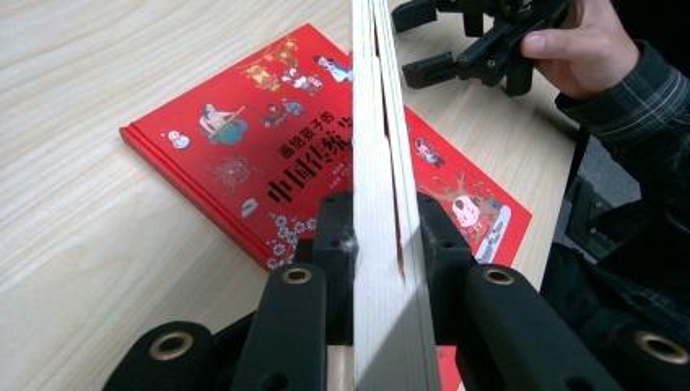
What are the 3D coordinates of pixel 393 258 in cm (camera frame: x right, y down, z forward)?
(1.1, 1.5, 8.1)

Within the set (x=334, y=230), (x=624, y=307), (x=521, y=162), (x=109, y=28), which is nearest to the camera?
(x=334, y=230)

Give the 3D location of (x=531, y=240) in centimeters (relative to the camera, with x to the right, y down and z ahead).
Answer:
(15.3, 3.7, 28.5)

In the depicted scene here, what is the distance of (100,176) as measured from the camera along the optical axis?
0.20 metres

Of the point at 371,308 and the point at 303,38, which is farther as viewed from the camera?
the point at 303,38

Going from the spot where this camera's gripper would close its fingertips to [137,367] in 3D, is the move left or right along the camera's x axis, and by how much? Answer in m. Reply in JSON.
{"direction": "left", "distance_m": 0.041}

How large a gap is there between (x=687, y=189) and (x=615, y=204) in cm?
138.6

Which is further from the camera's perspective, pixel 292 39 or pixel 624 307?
pixel 624 307

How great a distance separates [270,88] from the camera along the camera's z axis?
0.821 feet

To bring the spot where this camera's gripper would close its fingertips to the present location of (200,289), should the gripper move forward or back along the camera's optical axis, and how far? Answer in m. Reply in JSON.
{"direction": "forward", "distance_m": 0.076}

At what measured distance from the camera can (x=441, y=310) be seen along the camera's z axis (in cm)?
7.7

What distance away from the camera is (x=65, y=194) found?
7.35 inches

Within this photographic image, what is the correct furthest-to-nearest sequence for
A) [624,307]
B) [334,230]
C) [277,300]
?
[624,307]
[334,230]
[277,300]

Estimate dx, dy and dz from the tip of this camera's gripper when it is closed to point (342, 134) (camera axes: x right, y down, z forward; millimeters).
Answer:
(-11, -50, 142)

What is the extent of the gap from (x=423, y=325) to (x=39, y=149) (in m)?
0.23

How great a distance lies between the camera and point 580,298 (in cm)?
34.6

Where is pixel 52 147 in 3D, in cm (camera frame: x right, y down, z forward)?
(-16.2, -2.6, 19.5)

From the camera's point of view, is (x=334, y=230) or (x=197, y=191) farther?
(x=197, y=191)

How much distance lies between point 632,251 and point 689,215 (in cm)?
9.7

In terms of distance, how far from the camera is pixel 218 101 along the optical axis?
23.1 cm

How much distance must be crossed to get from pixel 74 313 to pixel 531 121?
15.60 inches

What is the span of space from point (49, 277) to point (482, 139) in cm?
32.1

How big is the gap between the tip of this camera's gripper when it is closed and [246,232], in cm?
11.1

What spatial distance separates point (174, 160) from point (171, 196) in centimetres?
2.1

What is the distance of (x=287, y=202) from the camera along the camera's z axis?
0.22 metres

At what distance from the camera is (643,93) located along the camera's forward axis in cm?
29.0

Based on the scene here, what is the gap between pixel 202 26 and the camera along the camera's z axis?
0.27 meters
